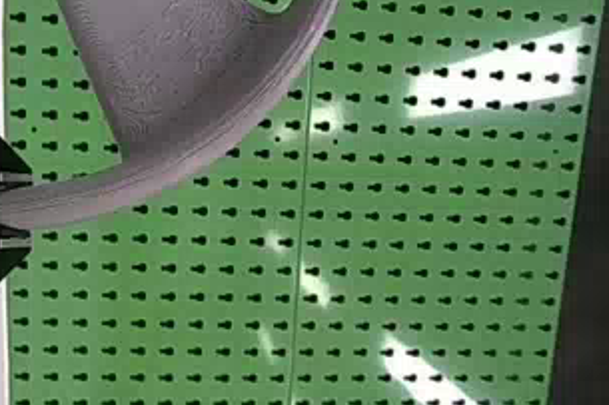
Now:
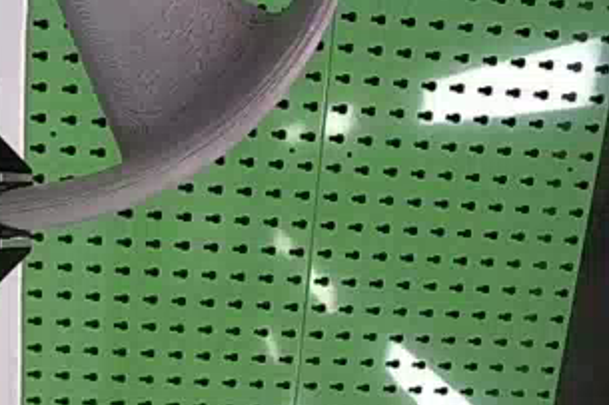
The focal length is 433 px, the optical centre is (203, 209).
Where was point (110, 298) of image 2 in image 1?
[98, 295]
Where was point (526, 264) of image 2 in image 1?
[515, 247]
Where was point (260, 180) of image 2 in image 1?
[246, 171]
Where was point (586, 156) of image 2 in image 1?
[570, 137]
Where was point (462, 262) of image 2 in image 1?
[451, 247]
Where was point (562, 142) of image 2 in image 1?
[546, 124]
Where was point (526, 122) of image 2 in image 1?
[510, 104]
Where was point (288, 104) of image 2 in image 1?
hidden
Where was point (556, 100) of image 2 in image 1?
[539, 82]
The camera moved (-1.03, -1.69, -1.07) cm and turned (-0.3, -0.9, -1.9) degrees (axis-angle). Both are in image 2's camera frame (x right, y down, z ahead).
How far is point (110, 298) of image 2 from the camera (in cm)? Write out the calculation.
In image 1: (98, 295)
Lens distortion: small
With the camera's turn undone = (98, 295) rotated by (0.3, 0.9, 1.9) degrees = (103, 289)
Shift in y = 289 - 298 = -9 px, too small to triangulate
Depth ≈ 74.3 cm
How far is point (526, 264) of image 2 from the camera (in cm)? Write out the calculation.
In image 1: (515, 247)
Lens distortion: small
With the camera's turn undone = (515, 247) rotated by (0.3, 0.9, 1.9) degrees = (524, 256)
Shift in y = 256 - 264 = -8 px, too small to triangulate
Depth ≈ 77.2 cm
